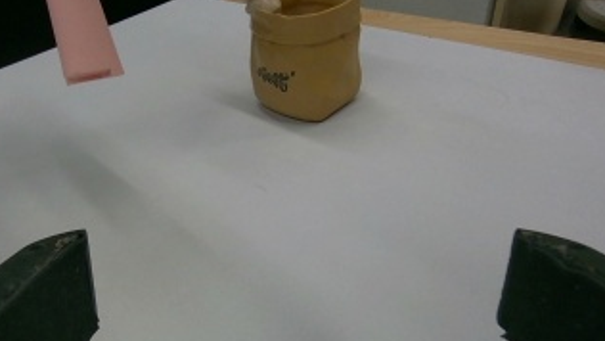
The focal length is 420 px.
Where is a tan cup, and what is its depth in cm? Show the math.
Pixel: (305, 50)
Edges: (253, 53), (357, 53)
Size in pixels = 357 - 253 = 104 px
True size ~ 7.2 cm
Depth = focal length * true size / size in pixels = 420 * 7.2 / 104 = 29.1 cm
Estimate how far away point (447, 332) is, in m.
0.170
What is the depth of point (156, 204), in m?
0.266
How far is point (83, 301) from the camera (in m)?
0.085
